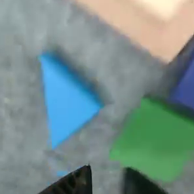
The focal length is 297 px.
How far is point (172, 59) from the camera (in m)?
0.122
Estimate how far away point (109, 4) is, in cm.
11.1
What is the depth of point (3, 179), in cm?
17.3
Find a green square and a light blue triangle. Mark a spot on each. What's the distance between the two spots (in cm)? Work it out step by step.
Green square: pixel (158, 139), depth ≈ 14.2 cm
Light blue triangle: pixel (67, 100), depth ≈ 13.0 cm
Difference across the image ≈ 4.6 cm
Depth difference = 14.2 - 13.0 = 1.2 cm
Total distance = sqrt(difference across the image^2 + depth difference^2) = sqrt(4.6^2 + 1.2^2) = 4.8 cm
